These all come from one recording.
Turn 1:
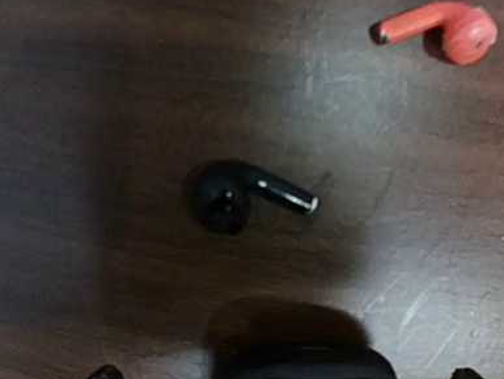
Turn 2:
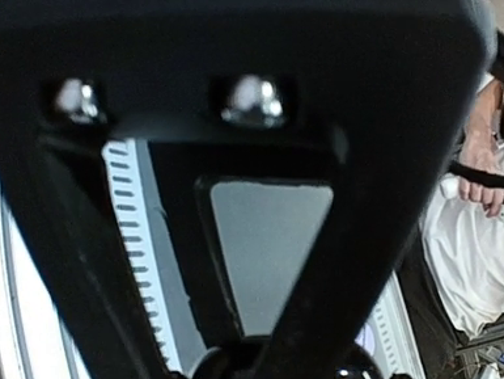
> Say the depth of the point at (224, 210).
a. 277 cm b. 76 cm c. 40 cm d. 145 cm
c
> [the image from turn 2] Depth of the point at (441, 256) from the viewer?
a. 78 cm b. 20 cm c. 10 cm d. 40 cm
a
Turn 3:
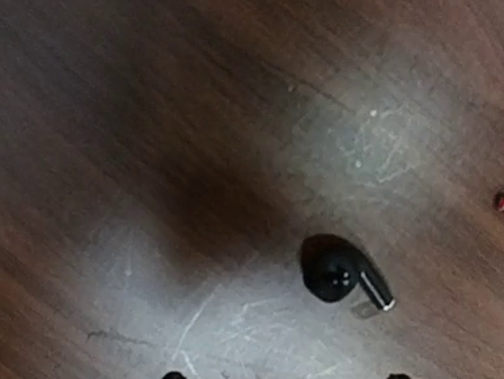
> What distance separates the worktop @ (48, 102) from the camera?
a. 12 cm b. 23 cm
a
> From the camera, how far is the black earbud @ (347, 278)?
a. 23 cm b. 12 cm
b
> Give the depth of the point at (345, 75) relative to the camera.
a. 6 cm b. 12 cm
b
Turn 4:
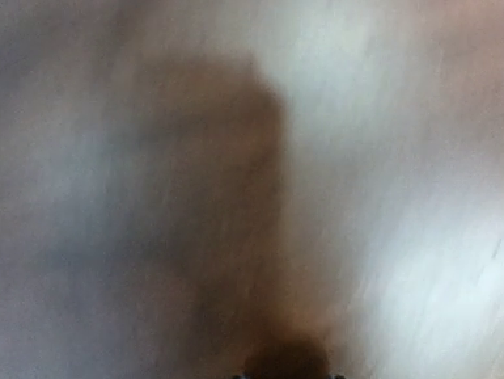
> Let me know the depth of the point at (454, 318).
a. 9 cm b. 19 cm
a
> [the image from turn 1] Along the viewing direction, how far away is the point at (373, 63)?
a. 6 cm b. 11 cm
b
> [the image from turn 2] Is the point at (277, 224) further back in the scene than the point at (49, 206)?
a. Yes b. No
a
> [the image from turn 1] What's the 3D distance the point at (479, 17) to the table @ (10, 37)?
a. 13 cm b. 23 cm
a
